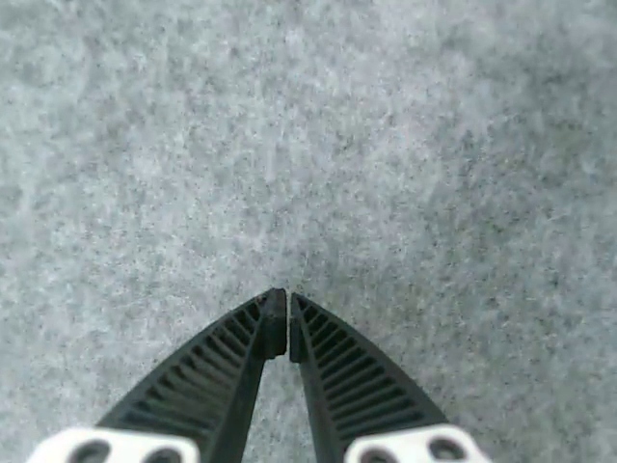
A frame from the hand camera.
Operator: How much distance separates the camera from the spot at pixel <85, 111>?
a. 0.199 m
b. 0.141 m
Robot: b. 0.141 m
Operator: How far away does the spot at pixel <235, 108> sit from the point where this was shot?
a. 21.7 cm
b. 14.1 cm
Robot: b. 14.1 cm
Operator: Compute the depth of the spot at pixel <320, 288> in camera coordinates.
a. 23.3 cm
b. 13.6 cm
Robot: b. 13.6 cm
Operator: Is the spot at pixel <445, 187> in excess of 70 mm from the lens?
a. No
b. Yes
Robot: b. Yes
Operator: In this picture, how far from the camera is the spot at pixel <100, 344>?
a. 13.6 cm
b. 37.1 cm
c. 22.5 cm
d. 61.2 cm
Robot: a. 13.6 cm
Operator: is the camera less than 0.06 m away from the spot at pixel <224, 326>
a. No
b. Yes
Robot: a. No
